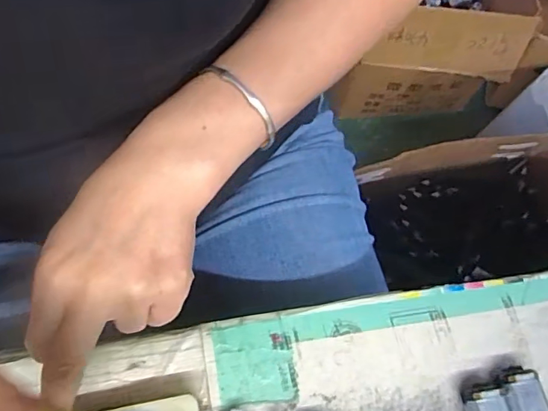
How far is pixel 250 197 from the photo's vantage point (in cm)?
34.9

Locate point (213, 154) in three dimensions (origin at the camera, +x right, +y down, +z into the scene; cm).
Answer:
(-3.1, -2.5, 23.8)

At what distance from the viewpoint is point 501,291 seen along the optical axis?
273 millimetres

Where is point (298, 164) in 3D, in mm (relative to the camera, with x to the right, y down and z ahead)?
(17, -30, 362)

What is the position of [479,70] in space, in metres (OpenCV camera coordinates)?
(0.393, -0.258, 0.989)

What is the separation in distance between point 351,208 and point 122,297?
0.710 feet

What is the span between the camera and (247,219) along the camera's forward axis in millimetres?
337

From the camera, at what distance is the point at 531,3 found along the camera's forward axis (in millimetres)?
949

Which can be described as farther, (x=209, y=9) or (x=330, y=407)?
(x=330, y=407)

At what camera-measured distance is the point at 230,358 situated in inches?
9.58

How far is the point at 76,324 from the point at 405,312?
0.565 feet

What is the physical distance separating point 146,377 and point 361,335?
0.117 m

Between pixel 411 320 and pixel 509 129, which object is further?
pixel 509 129

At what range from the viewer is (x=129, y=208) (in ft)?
0.707

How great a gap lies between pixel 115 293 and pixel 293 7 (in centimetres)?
17.1

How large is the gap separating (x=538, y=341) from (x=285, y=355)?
0.446 feet

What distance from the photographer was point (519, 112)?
2.889 feet

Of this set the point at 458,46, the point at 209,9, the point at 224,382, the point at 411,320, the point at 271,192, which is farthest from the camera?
the point at 458,46

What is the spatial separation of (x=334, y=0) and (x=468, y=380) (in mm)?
210

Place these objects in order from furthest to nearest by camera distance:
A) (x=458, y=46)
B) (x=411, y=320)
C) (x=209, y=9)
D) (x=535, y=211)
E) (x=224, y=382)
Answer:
(x=458, y=46)
(x=535, y=211)
(x=411, y=320)
(x=224, y=382)
(x=209, y=9)

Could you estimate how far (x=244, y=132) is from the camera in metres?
0.247

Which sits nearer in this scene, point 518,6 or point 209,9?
point 209,9

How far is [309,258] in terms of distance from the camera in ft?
1.031
